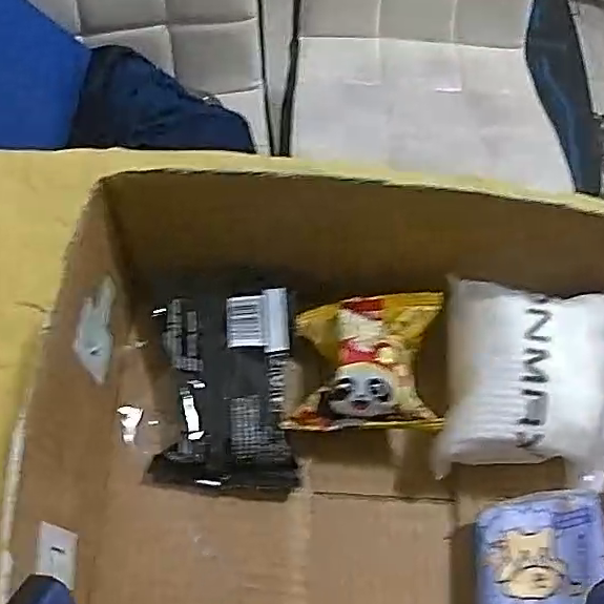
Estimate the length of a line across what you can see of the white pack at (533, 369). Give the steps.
Physical size: about 9.3 cm
Edge pixels: (527, 464), (538, 294)
Apparent size = sqrt((538 - 527)^2 + (464 - 294)^2) = 170 px
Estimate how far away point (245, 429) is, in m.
0.36
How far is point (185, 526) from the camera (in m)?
0.37
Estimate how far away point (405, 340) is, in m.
0.35
